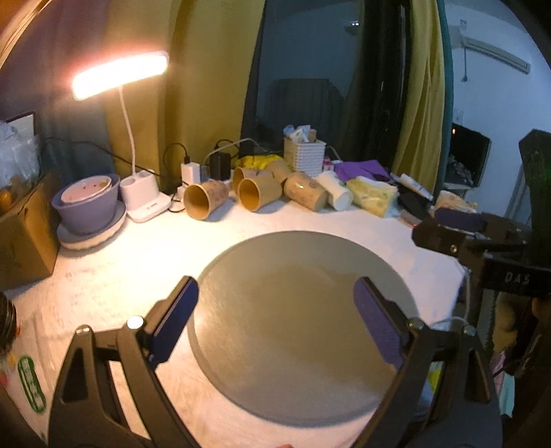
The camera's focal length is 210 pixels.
Please identify which of the point at (251,390) and the point at (271,306) is nearest the camera.
point at (251,390)
Could you work out the distance between the point at (372,316) and the point at (167,268), in centimeters? Digits only.
28.3
Estimate how far the point at (203,215) lies from the point at (196,340) in the physical scene. In centimeters, please. Digits only.
25.9
Find the depth of the point at (372,316). In centimeters, please. Digits only.
8.9
Depth estimate for the point at (186,274), please. In centimeters, please. Digits only.
27.8
As seen in the photo, which lies farther from the camera: the point at (196,340) or the point at (167,268)?
point at (167,268)
What's the distance between the point at (251,390) and the point at (186,274), in centimeters? Digits only.
18.4
What's the range from the camera to the point at (203,215), in centimeters? Digits only.
40.1
